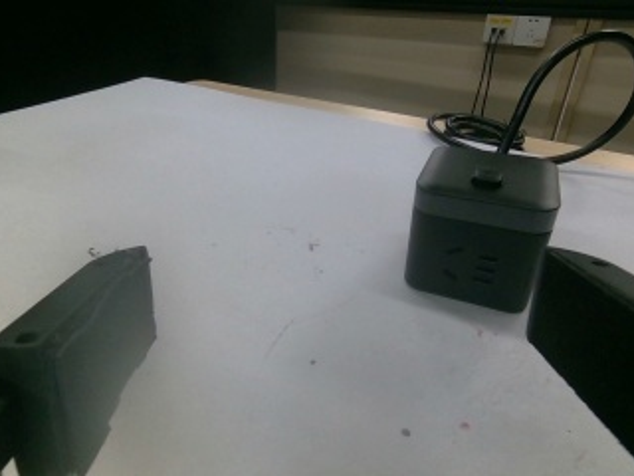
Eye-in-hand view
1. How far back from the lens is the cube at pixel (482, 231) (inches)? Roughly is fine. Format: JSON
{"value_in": 7}
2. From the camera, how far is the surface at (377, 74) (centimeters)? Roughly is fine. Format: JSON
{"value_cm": 152}
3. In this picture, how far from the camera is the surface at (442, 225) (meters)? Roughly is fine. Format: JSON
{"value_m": 0.20}
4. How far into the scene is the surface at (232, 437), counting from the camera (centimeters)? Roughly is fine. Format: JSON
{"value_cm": 15}
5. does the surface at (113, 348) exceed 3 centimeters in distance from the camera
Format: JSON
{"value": true}
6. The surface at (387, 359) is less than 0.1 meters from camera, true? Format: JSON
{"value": false}
